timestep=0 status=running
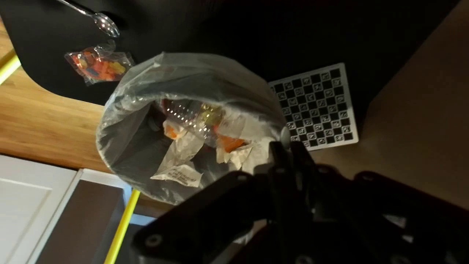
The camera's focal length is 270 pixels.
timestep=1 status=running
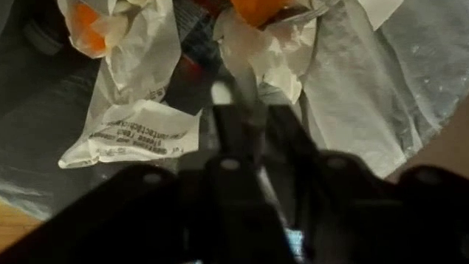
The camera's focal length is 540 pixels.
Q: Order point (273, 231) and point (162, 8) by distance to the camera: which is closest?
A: Point (273, 231).
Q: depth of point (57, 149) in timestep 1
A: 31.9 centimeters.
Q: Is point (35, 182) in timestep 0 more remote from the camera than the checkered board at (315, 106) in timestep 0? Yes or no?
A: Yes.
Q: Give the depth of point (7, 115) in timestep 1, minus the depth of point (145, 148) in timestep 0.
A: -15.8 centimeters.
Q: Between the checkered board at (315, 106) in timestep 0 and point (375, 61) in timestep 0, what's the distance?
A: 14.8 centimeters.
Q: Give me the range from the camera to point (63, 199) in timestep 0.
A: 247.8 centimeters.
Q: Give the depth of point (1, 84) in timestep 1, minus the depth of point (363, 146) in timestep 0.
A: -32.0 centimeters.
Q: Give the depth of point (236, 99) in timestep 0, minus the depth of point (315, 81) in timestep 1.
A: -6.5 centimeters.
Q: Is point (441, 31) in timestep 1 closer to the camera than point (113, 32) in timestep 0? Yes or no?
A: Yes.
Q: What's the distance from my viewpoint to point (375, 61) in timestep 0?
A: 55.0 centimeters.
